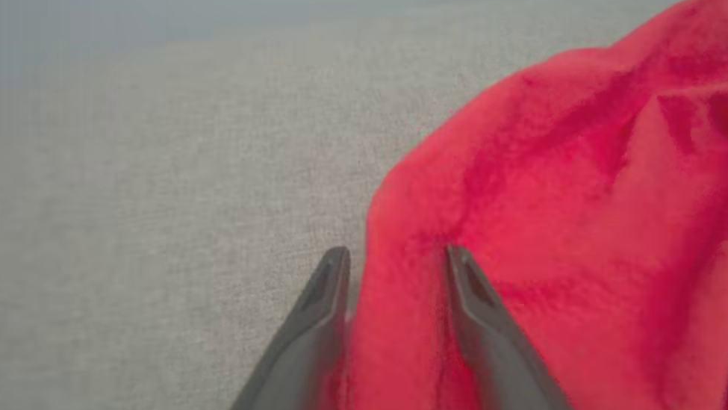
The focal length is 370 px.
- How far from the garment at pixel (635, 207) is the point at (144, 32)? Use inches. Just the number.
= 23.0
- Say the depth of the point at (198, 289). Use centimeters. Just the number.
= 12.5
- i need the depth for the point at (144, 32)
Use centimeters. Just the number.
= 50.7
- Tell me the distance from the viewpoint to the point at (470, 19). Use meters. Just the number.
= 0.239
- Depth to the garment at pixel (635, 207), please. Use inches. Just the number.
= 4.5
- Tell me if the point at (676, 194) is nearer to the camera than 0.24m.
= Yes
